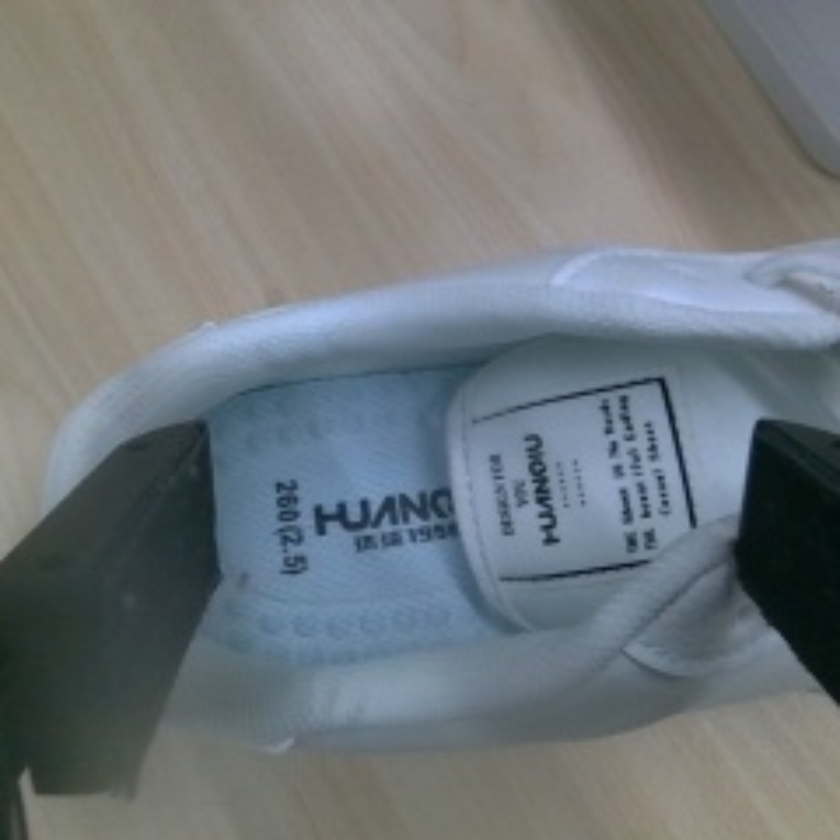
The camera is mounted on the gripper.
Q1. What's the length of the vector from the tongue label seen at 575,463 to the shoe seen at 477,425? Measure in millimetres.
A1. 21 millimetres.

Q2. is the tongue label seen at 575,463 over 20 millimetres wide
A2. Yes.

